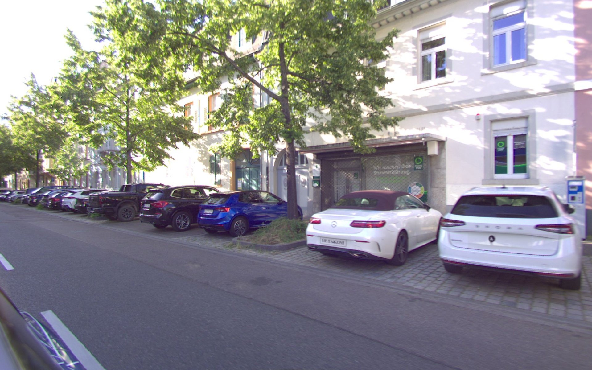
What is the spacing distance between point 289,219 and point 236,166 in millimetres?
10986

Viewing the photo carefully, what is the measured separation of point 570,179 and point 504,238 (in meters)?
7.04

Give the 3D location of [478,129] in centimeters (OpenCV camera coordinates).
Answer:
(631, -177, 1036)

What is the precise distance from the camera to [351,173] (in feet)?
47.3

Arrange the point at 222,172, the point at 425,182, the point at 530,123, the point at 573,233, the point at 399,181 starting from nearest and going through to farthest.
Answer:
the point at 573,233 → the point at 530,123 → the point at 425,182 → the point at 399,181 → the point at 222,172

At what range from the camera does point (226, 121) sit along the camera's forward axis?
34.5ft

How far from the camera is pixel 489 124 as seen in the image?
1018cm

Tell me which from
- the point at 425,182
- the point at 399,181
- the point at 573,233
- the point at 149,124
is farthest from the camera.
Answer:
the point at 149,124

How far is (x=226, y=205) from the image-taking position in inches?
371

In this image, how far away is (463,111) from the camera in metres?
10.7

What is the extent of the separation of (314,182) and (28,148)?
34.5m

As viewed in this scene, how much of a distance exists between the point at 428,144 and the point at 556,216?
714cm

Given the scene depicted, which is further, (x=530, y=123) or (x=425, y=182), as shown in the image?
(x=425, y=182)

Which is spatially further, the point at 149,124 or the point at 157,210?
the point at 149,124

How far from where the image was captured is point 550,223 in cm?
391

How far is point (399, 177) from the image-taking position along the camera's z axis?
12.9 metres

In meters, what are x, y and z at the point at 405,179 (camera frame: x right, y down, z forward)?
(4.74, -0.16, 12.76)

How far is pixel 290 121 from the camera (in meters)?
9.66

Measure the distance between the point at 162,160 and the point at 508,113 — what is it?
17.1 meters

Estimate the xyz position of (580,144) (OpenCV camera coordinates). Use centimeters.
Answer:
(762, -100, 812)

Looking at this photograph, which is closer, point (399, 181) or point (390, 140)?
point (390, 140)

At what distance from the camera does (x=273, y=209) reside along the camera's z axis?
10.6 m

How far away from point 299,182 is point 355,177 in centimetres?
303
